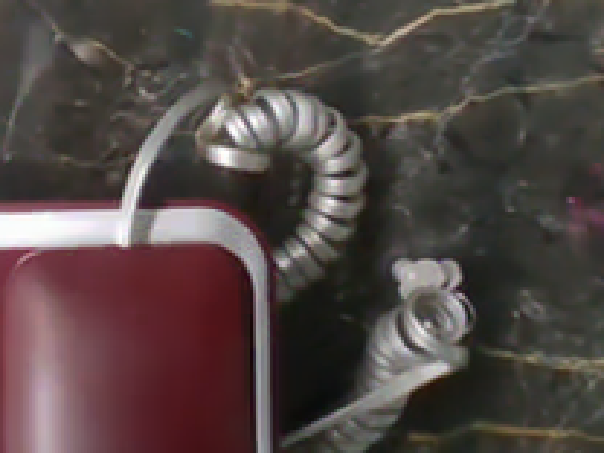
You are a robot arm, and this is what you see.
Q: Find the distance between the surface at (184, 376) and the camera. [centimetres] Roughly is fine.
A: 26
Q: Find the distance between the surface at (588, 358) and the camera. [centimetres] Roughly is fine.
A: 33
Q: Find the distance between the surface at (288, 1) and the camera. [centimetres] Roughly is fine.
A: 31
Q: Find the distance between the surface at (439, 213) and the camera. [centimetres] Roughly is fine.
A: 32
Q: Find the distance between the surface at (561, 439) and the camera. [centimetres] Roughly is fine.
A: 34
Q: Find the distance between the surface at (169, 303) and the camera. [centimetres] Roughly is fine.
A: 26
Q: i need the depth for the surface at (62, 13)
[centimetres] Roughly is fine.
A: 30
Q: How far does the surface at (288, 1) sit from the surface at (561, 439) in centimetres? Roughly is fine.
A: 13
